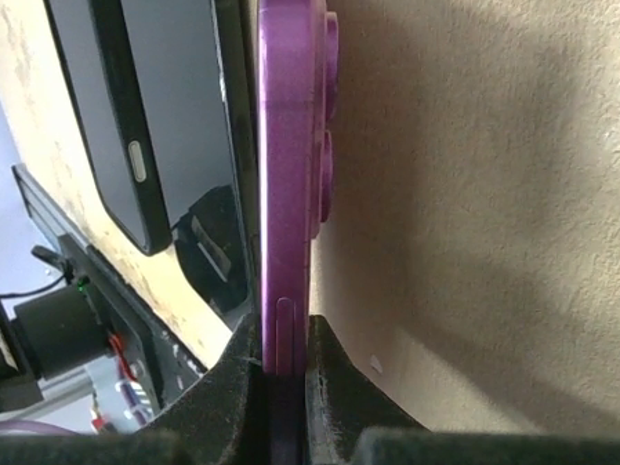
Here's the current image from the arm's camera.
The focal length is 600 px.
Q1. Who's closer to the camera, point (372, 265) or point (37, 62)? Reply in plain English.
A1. Point (372, 265) is in front.

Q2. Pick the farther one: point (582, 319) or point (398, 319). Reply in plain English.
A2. Point (398, 319) lies farther out.

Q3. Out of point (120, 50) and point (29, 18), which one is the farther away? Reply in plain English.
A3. Point (29, 18) is further.

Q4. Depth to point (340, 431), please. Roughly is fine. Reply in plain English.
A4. 76 millimeters, roughly.

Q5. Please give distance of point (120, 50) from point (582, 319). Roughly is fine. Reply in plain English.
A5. Approximately 196 millimeters.

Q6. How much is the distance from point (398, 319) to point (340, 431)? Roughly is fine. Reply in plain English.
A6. The distance is about 80 millimeters.

